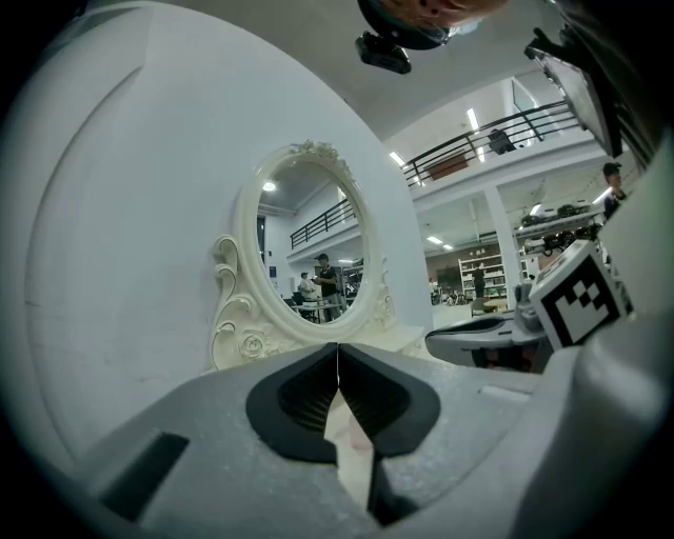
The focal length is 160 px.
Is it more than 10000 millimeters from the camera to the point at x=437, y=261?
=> no
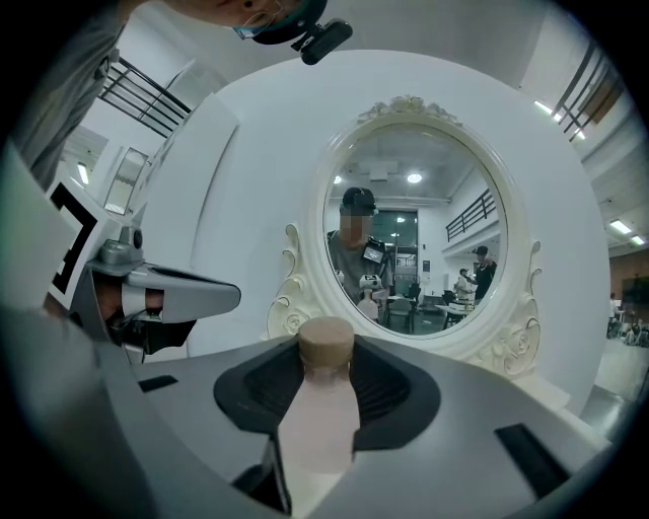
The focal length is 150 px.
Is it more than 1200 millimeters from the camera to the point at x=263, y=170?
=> no
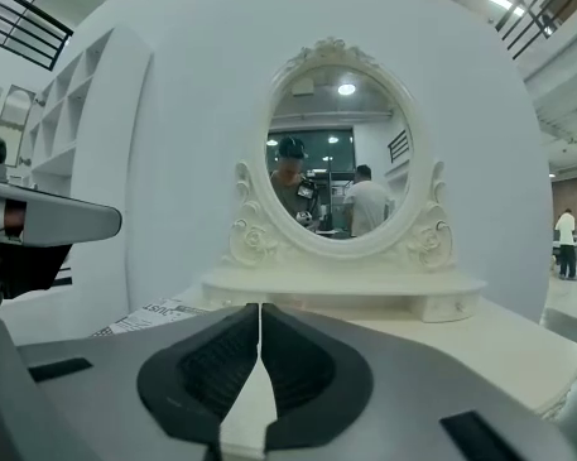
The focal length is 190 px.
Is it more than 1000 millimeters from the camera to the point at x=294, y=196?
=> no
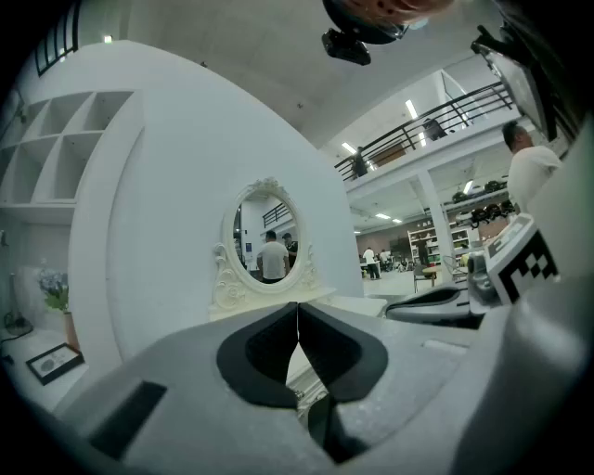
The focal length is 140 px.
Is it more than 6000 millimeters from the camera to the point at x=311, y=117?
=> no
